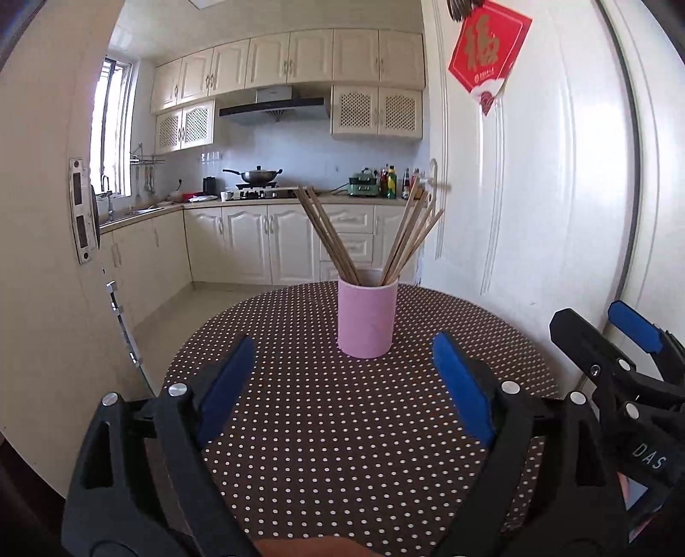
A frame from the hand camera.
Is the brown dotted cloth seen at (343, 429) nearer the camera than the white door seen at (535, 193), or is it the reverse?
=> The brown dotted cloth is closer to the camera.
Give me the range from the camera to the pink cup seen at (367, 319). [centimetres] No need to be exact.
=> Roughly 33 cm.
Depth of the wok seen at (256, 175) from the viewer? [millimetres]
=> Depth: 2045 mm.
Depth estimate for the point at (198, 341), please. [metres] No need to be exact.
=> 0.37 m, roughly.
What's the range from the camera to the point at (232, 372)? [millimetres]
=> It's about 90 mm away.
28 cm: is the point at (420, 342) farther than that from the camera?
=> Yes
